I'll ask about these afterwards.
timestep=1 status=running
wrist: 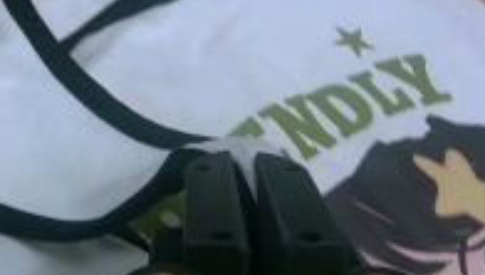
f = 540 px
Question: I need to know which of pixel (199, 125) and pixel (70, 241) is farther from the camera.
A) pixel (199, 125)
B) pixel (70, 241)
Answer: A

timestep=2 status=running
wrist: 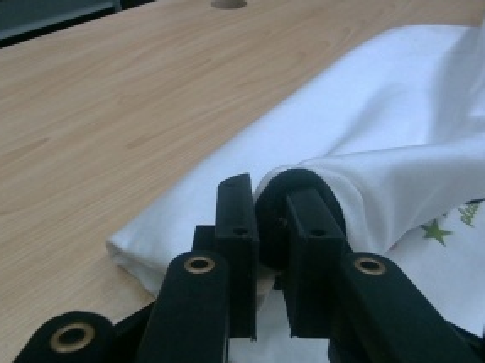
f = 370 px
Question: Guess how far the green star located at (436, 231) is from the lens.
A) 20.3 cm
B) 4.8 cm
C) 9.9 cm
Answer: A

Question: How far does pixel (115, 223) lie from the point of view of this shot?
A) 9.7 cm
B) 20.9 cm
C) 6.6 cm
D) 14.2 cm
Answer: B

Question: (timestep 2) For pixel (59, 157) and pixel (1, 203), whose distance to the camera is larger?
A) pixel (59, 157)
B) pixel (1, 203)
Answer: A

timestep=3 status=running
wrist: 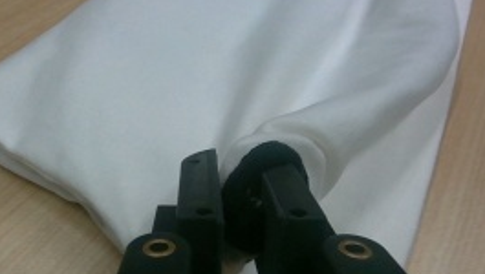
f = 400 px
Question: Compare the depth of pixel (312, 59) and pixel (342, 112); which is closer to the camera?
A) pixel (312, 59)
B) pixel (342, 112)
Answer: B

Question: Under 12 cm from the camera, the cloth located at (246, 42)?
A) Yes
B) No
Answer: B

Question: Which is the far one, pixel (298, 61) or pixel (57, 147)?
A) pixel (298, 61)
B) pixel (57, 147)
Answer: A

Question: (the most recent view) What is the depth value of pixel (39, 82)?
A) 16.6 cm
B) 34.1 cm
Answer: A

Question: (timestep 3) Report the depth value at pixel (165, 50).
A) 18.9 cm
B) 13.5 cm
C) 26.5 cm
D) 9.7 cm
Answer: A

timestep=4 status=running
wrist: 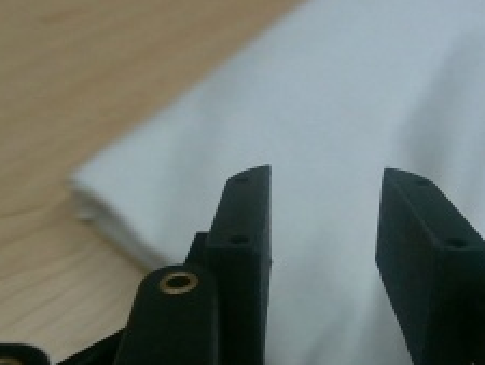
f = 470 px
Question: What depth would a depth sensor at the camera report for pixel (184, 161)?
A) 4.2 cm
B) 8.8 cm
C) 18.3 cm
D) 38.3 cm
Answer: C

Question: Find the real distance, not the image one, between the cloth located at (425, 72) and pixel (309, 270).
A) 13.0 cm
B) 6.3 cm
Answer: A

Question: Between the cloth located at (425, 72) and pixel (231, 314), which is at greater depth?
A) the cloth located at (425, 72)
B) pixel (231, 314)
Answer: A

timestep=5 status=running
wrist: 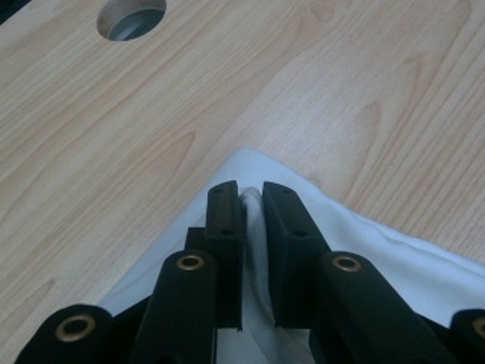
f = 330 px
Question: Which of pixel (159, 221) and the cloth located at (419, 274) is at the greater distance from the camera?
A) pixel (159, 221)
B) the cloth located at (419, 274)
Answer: A

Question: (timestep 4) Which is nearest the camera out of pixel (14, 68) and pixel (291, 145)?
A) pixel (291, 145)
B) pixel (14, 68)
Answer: A

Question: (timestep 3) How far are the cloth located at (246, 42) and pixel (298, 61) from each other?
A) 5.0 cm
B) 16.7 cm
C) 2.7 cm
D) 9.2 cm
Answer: C

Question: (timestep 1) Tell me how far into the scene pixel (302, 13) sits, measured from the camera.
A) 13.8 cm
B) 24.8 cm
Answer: B

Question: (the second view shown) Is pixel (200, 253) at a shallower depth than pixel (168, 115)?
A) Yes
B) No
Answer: A

